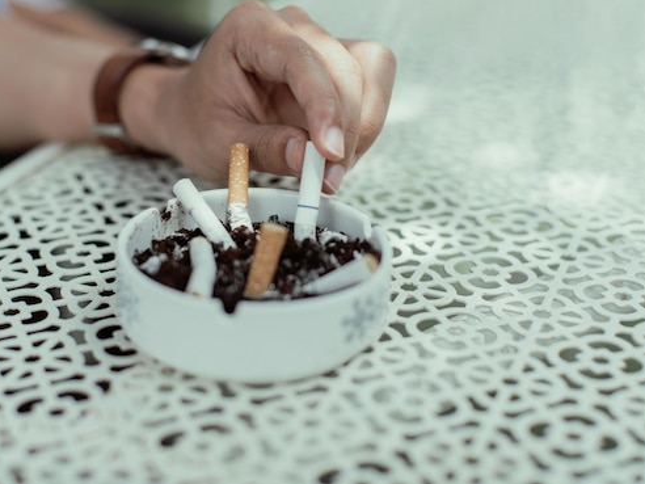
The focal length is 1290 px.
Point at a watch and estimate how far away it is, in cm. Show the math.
Pixel: (117, 81)
Endpoints: (97, 135), (157, 40)
Size in pixels = √((157 − 97)² + (135 − 40)²) = 112 px
True size ≈ 5.8 cm
Distance from the camera = focal length × true size ÷ size in pixels = 1290 × 5.8 ÷ 112 = 66.8 cm
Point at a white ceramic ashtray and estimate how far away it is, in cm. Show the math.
Pixel: (251, 322)
Endpoints: (119, 298), (387, 306)
Size in pixels = √((387 − 119)² + (306 − 298)²) = 268 px
True size ≈ 8.9 cm
Distance from the camera = focal length × true size ÷ size in pixels = 1290 × 8.9 ÷ 268 = 42.8 cm
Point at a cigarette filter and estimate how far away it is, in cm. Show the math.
Pixel: (310, 193)
Endpoints: (302, 240), (311, 141)
Size in pixels = √((311 − 302)² + (240 − 141)²) = 99 px
True size ≈ 3.7 cm
Distance from the camera = focal length × true size ÷ size in pixels = 1290 × 3.7 ÷ 99 = 48.2 cm
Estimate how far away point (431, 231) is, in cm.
55.3
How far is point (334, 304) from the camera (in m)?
0.425
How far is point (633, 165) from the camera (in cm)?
62.1
